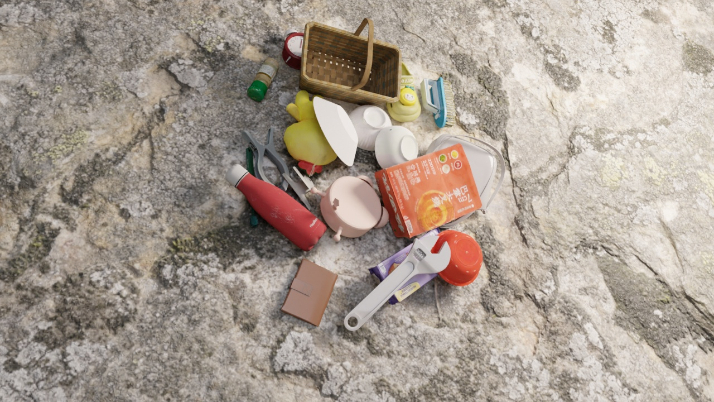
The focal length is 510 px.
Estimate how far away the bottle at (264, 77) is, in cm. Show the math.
Edges: (273, 58), (252, 99)
Physical size across the view ≈ 11.0 cm
Size in pixels = √((273 - 252)² + (99 - 58)²) = 46 px
Depth = focal length × physical size / size in pixels = 510 × 11.0 / 46 = 122.0 cm
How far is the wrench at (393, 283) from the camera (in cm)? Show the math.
Edges: (343, 320), (449, 247)
Physical size across the view ≈ 26.8 cm
Size in pixels = √((449 - 343)² + (320 - 247)²) = 129 px
Depth = focal length × physical size / size in pixels = 510 × 26.8 / 129 = 106.0 cm
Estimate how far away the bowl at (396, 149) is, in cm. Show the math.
Edges: (375, 154), (417, 141)
Physical size across the view ≈ 10.4 cm
Size in pixels = √((417 - 375)² + (154 - 141)²) = 44 px
Depth = focal length × physical size / size in pixels = 510 × 10.4 / 44 = 120.5 cm
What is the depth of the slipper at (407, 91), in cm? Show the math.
Edges: (402, 62), (416, 118)
Physical size across the view ≈ 14.8 cm
Size in pixels = √((416 - 402)² + (118 - 62)²) = 58 px
Depth = focal length × physical size / size in pixels = 510 × 14.8 / 58 = 130.1 cm
